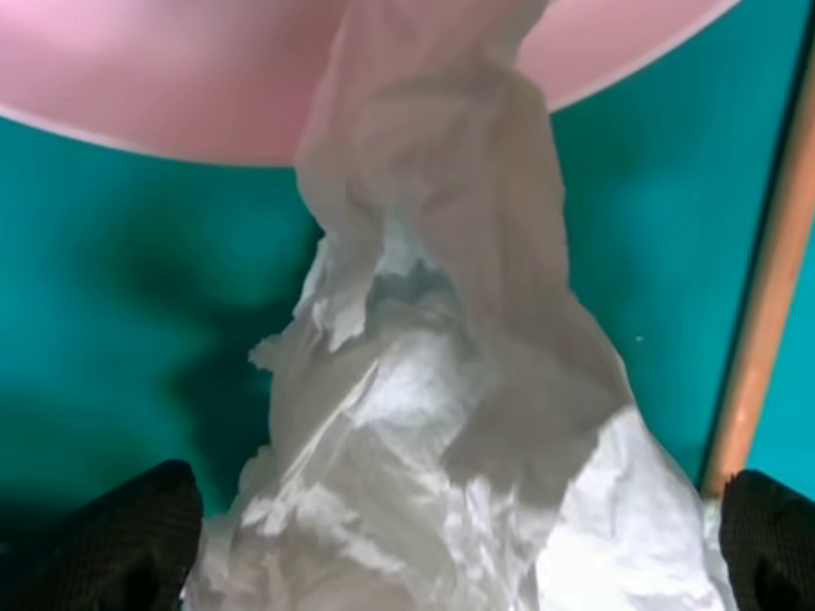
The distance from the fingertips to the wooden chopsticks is 0.078 m.
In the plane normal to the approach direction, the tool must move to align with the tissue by 0.002 m to the left and 0.010 m up.
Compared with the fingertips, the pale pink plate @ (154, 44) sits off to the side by 0.044 m to the left.
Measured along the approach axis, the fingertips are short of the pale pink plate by 0.021 m.
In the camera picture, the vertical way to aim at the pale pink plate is up.
